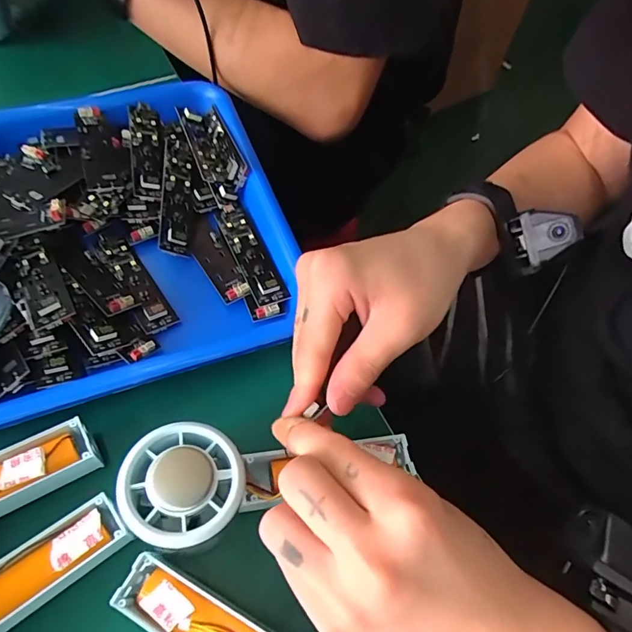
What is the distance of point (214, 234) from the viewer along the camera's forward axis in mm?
327

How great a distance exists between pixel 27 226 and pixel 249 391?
0.18 meters

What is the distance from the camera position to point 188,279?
0.32 m

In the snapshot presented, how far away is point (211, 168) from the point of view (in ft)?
1.15

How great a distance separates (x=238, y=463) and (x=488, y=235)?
200 mm

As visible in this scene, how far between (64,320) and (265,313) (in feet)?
0.40

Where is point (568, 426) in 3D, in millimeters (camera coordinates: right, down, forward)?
(178, 78, 316)

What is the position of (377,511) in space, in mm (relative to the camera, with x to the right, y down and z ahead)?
(23, 73, 164)

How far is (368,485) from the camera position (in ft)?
0.57

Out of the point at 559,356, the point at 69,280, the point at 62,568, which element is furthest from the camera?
the point at 559,356

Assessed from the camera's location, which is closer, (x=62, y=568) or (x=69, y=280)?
(x=62, y=568)

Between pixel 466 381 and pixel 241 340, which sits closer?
pixel 241 340

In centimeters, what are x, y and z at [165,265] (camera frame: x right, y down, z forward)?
(-10.8, -3.6, 32.2)

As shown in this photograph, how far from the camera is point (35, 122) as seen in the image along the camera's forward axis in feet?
1.17

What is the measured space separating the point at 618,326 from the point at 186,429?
0.30 metres

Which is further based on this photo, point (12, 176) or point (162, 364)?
point (12, 176)

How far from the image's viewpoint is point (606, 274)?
1.078ft

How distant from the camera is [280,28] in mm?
369

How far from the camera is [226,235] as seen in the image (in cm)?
32.8

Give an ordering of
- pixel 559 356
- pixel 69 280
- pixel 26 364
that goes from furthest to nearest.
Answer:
pixel 559 356
pixel 69 280
pixel 26 364

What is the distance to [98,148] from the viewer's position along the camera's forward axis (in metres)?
0.34

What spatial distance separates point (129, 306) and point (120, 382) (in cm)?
5.7

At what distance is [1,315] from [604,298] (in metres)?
0.39
